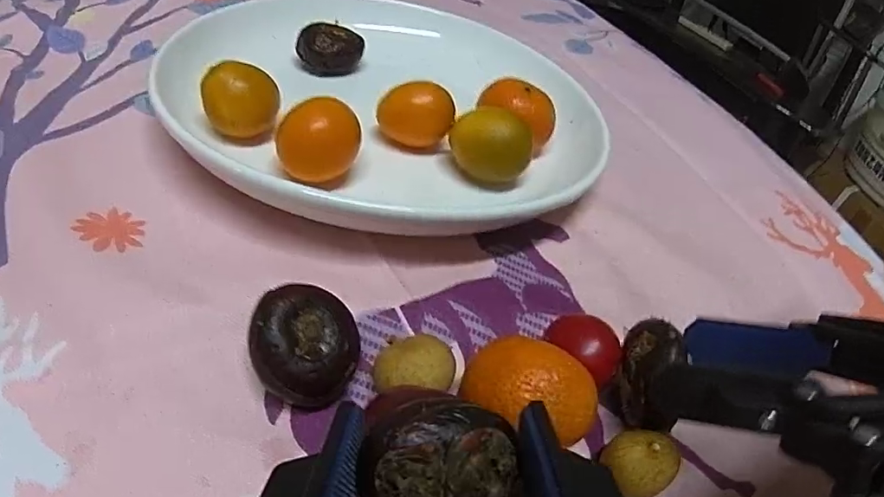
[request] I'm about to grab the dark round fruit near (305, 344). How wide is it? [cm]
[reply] ~3.7 cm.
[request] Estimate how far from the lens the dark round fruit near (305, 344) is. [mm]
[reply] ~159 mm.
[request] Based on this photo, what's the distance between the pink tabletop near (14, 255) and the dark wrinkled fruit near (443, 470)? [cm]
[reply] ~19.7 cm.
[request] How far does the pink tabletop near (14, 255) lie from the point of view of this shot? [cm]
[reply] ~17.0 cm.
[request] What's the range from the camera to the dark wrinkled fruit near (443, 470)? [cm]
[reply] ~10.3 cm.
